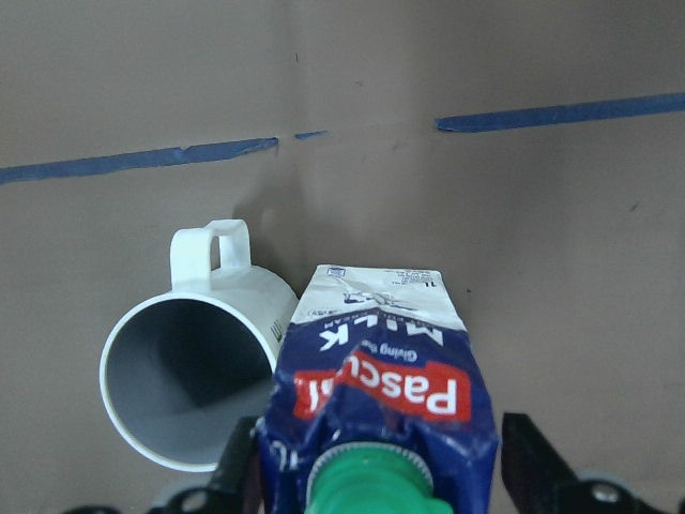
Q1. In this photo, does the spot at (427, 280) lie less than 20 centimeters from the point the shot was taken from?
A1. No

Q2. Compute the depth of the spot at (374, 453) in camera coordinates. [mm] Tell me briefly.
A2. Looking through the camera, the spot at (374, 453) is about 123 millimeters away.

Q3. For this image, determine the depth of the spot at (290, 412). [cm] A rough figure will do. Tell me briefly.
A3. The estimated depth of the spot at (290, 412) from the camera is 14 centimeters.

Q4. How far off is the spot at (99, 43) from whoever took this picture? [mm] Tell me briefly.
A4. The spot at (99, 43) appears at a camera distance of 283 millimeters.

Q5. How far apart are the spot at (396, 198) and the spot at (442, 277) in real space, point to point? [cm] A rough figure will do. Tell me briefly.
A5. The distance of the spot at (396, 198) from the spot at (442, 277) is about 5 centimeters.

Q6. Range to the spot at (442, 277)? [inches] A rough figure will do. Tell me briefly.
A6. The range from the camera to the spot at (442, 277) is 12 inches.

